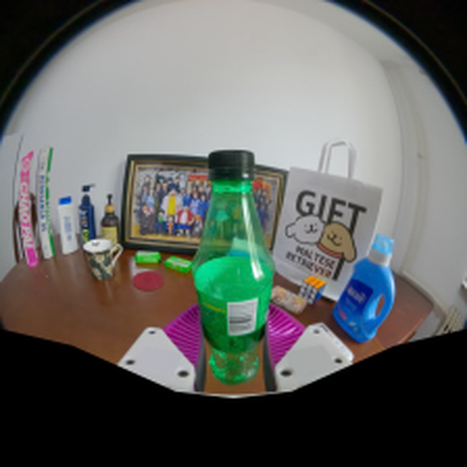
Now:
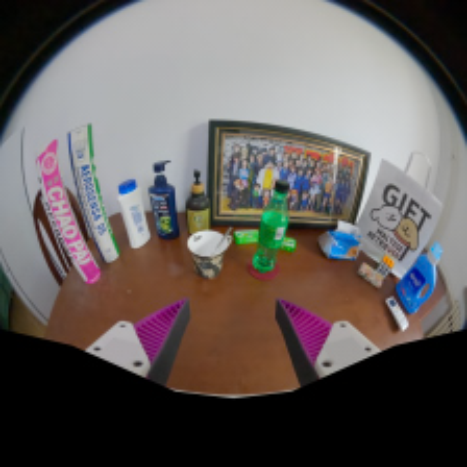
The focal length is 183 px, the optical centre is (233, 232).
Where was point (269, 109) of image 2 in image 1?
[180, 144]
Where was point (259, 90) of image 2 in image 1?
[173, 128]
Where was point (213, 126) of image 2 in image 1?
[130, 159]
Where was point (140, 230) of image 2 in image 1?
[69, 238]
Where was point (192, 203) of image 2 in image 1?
[105, 220]
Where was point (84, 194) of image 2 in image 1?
[38, 196]
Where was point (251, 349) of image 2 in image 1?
[97, 335]
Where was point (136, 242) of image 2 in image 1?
[65, 249]
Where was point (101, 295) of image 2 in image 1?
[32, 274]
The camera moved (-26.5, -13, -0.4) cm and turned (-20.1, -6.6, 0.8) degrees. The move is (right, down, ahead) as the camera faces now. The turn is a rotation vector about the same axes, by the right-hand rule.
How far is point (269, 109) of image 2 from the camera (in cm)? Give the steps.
Match in image 1: (180, 144)
Lens distortion: too large to triangulate
Estimated depth ≈ 49.2 cm
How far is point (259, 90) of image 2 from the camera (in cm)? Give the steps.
Match in image 1: (173, 128)
Lens distortion: too large to triangulate
Estimated depth ≈ 45.1 cm
